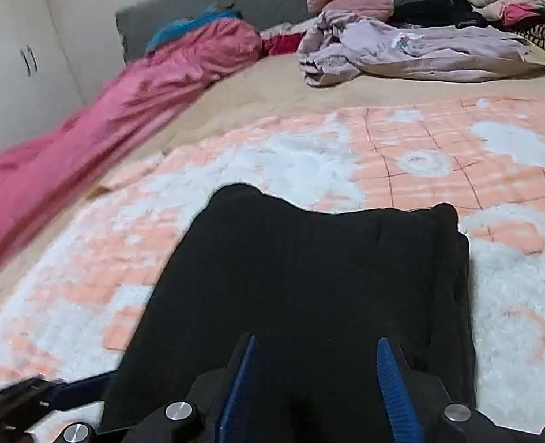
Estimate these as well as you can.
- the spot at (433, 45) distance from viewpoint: 74 centimeters
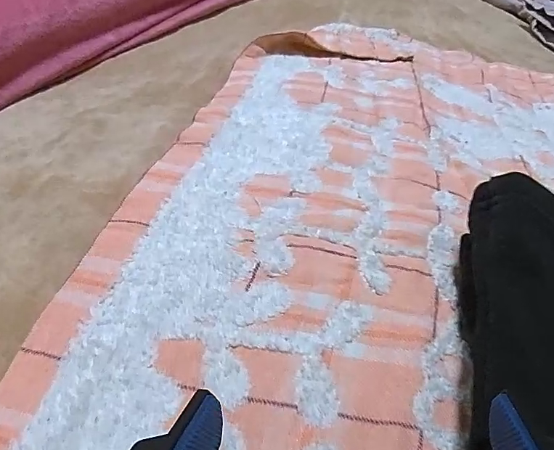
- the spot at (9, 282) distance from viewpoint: 18 centimeters
